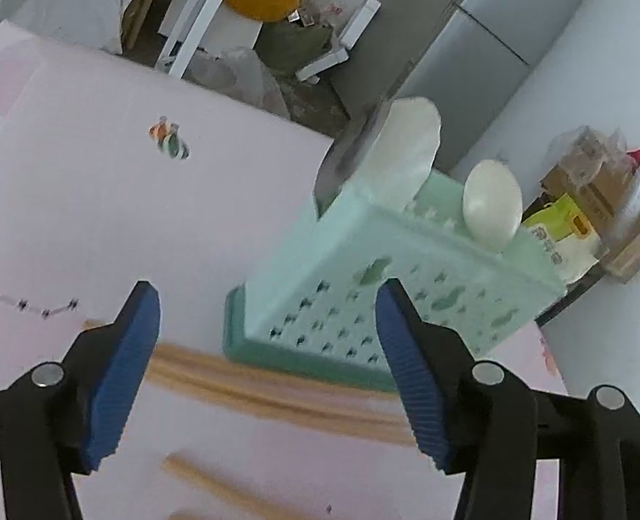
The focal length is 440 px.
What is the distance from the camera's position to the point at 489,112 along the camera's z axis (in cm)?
204.9

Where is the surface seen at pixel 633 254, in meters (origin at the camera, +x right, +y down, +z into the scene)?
(1.114, 0.039, 1.286)

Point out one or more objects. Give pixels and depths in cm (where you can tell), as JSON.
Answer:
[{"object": "chopsticks", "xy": [289, 396], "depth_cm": 27.4}, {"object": "pink worktop", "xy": [51, 226], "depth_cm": 24.3}, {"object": "green utensil basket", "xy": [383, 277]}]

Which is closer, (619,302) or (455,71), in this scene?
(619,302)

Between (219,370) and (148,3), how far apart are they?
4.925ft

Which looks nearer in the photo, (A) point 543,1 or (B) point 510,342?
(B) point 510,342

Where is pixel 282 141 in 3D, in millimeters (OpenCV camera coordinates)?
(-42, -134, 491)

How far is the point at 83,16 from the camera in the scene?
1094 millimetres

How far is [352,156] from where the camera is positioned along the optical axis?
214mm

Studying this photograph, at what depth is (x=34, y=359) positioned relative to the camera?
0.622ft

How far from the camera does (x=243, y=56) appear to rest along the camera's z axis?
1.26 metres

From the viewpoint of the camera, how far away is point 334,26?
6.467ft

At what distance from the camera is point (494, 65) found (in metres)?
1.83

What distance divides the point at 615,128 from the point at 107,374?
2.09 metres

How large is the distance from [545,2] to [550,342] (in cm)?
150.7

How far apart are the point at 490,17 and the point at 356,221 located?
189.5 centimetres

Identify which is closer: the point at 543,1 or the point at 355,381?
the point at 355,381

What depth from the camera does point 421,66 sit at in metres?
1.75
